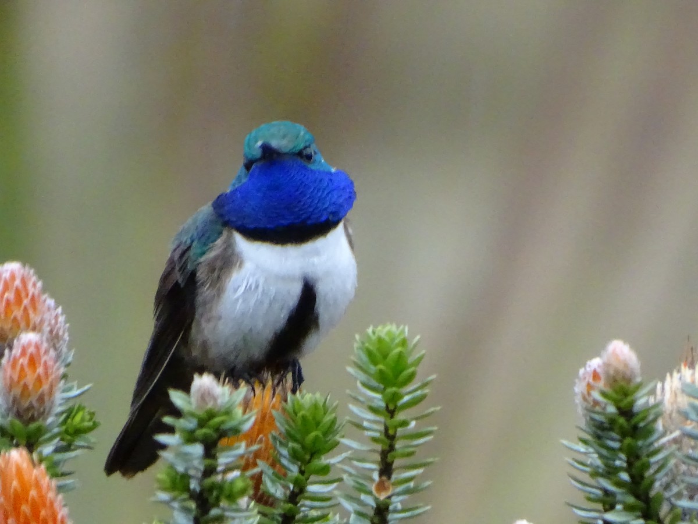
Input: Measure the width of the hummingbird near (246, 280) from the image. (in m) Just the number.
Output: 0.043
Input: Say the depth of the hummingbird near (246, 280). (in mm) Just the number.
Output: 248
